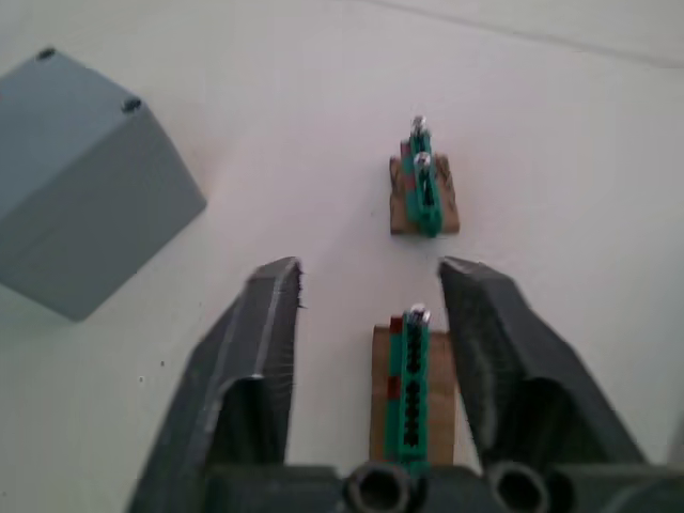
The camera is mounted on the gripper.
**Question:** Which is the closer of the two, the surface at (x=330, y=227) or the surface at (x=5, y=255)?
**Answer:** the surface at (x=5, y=255)

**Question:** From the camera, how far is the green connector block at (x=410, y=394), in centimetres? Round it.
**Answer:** 12 cm

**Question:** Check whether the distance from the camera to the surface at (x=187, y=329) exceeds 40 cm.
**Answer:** no

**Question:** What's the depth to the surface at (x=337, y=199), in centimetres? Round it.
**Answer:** 18 cm

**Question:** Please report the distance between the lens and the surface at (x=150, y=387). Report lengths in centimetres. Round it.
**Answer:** 14 cm

